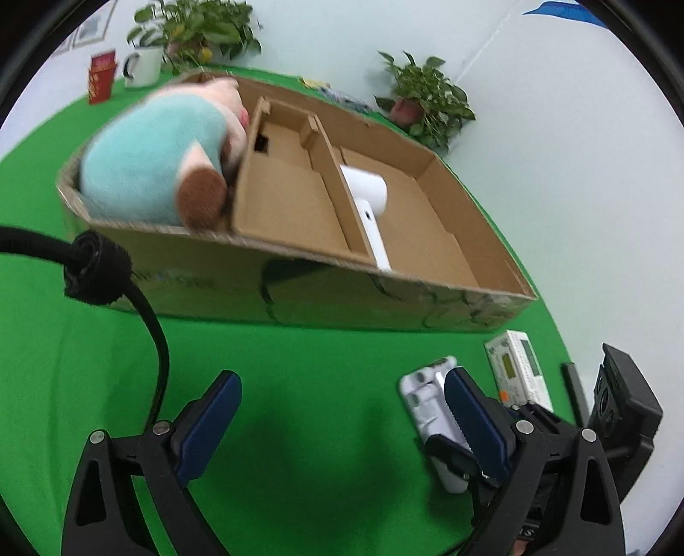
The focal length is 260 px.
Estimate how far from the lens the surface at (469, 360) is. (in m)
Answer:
Looks like 0.248 m.
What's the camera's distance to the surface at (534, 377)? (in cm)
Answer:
22.9 cm.
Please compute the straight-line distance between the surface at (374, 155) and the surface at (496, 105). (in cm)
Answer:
Estimated: 72.8 cm.
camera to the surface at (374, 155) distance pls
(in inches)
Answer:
I'd say 16.6 in.
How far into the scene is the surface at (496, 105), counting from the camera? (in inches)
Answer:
It's roughly 25.8 in from the lens.
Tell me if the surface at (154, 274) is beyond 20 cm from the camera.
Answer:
no
